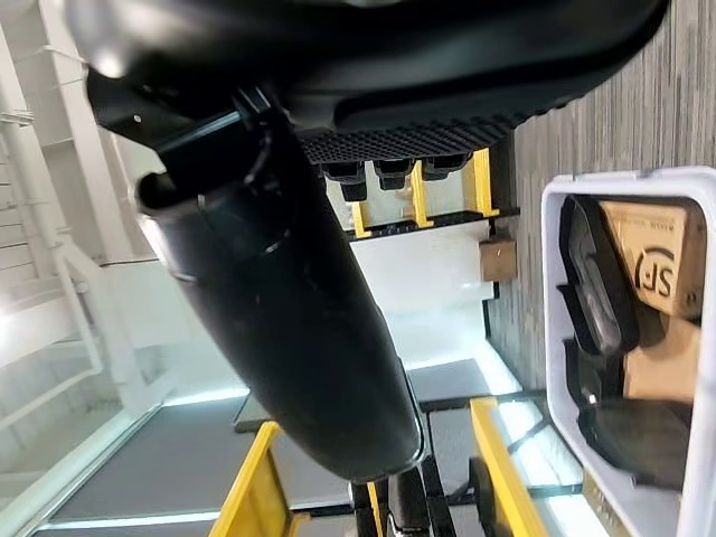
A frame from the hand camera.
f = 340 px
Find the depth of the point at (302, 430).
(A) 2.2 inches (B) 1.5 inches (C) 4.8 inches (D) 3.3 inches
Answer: D
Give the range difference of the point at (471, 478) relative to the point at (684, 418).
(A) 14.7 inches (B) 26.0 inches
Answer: B
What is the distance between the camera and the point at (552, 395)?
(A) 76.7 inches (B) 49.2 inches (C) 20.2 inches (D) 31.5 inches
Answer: D
